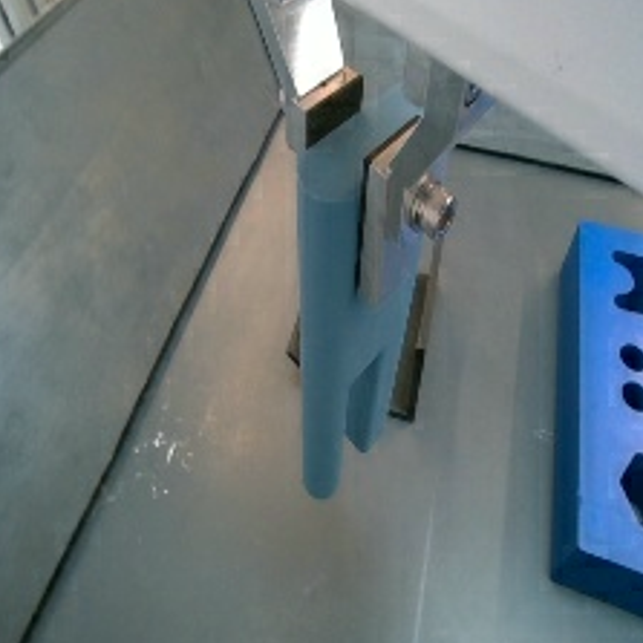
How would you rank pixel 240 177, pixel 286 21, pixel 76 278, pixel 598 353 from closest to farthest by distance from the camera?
pixel 286 21
pixel 598 353
pixel 76 278
pixel 240 177

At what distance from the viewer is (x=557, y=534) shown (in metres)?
0.304

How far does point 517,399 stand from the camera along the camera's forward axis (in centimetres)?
37.3

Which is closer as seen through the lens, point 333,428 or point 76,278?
point 333,428

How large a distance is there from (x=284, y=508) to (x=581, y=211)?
15.09 inches

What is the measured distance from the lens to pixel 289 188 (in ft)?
1.692

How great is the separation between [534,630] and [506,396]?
0.136 metres

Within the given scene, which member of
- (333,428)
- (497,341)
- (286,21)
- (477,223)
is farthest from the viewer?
(477,223)

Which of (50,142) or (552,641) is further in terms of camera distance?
(50,142)

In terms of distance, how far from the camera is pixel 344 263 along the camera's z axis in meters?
0.132

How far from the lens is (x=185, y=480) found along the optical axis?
0.353 meters

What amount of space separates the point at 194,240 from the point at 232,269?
0.139 feet

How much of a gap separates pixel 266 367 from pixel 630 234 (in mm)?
326

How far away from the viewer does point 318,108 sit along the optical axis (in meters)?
0.124

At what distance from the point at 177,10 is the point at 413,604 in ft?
1.668

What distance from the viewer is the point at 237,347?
41.3 cm

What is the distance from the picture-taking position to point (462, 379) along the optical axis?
1.262 ft

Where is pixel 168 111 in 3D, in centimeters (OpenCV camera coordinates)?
(-15.8, -16.3, 47.0)

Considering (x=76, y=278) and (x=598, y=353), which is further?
(x=76, y=278)

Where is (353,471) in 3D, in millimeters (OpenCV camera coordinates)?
(25, 88, 349)

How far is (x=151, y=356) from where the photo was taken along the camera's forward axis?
15.62 inches

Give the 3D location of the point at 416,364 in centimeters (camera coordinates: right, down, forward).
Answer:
(6.8, 2.3, 32.2)

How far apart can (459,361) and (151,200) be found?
1.009 feet
